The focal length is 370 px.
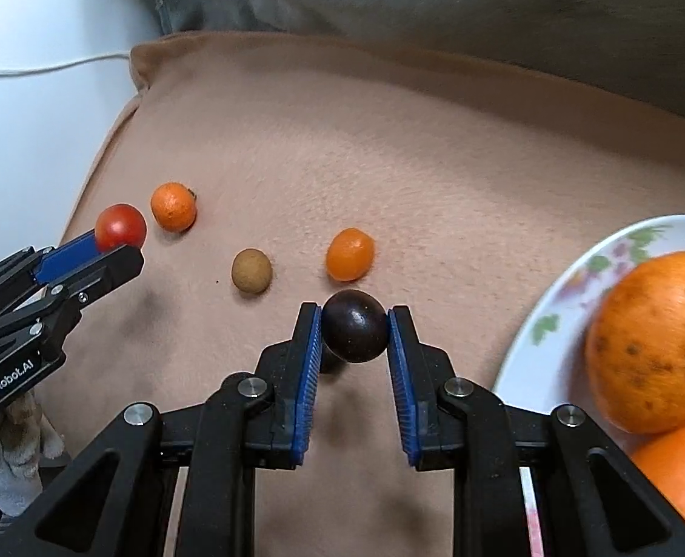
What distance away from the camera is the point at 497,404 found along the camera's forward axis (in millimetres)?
78

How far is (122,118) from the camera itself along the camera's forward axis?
1.071ft

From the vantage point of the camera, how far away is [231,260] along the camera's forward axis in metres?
0.242

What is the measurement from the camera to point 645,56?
0.101 metres

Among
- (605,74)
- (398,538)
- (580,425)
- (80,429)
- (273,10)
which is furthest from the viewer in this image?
(80,429)

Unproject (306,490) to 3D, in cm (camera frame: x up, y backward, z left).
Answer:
(-12.4, -19.2, 2.1)

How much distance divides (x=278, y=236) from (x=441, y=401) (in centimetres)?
17.0

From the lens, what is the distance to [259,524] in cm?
19.7

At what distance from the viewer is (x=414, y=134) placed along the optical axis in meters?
0.205

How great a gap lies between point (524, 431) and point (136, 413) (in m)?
0.088

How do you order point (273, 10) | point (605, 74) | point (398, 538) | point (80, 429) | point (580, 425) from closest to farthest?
point (580, 425)
point (605, 74)
point (398, 538)
point (273, 10)
point (80, 429)

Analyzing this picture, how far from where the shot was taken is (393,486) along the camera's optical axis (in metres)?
0.175

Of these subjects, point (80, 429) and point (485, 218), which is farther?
point (80, 429)

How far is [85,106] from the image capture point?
0.289m

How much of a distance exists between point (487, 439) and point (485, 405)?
0.038ft

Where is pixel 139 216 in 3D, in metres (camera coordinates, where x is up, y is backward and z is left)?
(0.030, -0.179, 0.110)

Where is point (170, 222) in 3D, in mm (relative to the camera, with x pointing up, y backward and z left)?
(37, -247, 125)

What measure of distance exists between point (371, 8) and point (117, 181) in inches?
11.52

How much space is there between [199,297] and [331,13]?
8.19 inches

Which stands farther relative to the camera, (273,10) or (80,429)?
(80,429)

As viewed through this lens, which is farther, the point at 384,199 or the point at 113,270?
the point at 384,199

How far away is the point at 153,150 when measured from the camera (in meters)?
0.302

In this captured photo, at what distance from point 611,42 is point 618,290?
4.22 inches
